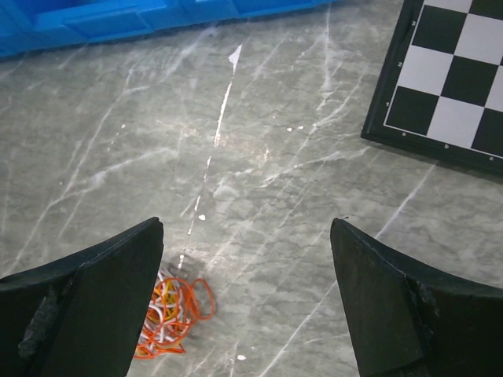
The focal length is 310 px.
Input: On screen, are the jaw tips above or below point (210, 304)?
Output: In the 2D image, the jaw tips are above point (210, 304).
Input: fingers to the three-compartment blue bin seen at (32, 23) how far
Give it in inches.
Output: 11.3 inches.
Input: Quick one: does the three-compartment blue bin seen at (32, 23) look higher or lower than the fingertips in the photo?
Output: The three-compartment blue bin seen at (32, 23) is higher in the photo.
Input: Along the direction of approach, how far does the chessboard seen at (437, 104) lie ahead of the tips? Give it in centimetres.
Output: It's 13.7 centimetres.
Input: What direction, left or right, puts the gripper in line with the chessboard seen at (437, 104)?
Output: I'm going with right.
